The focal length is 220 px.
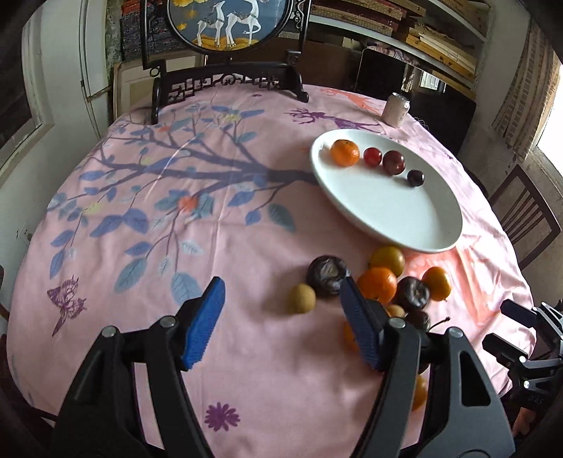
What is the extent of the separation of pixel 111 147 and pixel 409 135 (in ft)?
2.27

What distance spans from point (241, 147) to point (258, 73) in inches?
11.88

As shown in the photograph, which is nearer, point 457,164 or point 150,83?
point 457,164

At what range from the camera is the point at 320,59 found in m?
0.92

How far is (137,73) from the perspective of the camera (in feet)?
2.78

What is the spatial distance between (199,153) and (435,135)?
5.551 ft

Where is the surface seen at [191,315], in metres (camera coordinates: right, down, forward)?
(-0.038, 0.039, 0.080)

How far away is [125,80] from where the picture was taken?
850 mm

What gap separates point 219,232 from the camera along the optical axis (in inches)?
8.62

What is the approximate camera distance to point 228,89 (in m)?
0.50

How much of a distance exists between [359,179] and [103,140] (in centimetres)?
48.4

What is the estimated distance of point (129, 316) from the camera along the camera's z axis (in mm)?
145

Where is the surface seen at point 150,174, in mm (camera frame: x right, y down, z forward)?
(-189, -70, 266)

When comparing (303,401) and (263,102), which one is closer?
(303,401)

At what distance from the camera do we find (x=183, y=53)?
32.86 inches

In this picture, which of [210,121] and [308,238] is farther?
[210,121]

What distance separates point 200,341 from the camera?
2.97 inches
